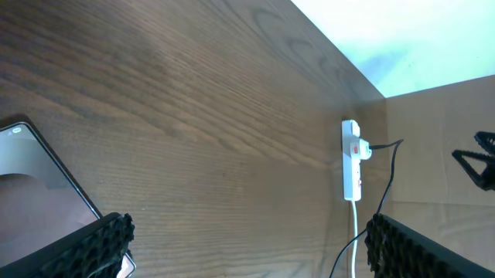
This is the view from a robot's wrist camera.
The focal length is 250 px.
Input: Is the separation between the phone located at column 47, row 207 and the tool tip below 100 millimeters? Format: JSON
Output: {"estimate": false}
